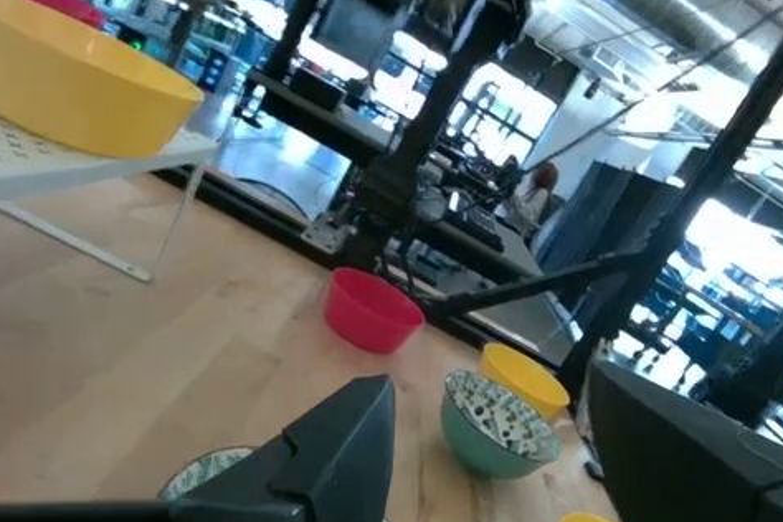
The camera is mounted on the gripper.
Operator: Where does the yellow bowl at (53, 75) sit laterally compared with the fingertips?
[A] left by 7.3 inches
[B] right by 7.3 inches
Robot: [A]
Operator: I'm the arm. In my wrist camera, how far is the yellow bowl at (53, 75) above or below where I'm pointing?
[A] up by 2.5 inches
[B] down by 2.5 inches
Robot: [A]
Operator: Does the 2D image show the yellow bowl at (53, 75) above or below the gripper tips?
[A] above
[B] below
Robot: [A]
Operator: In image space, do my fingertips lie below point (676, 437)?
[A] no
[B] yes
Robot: [A]
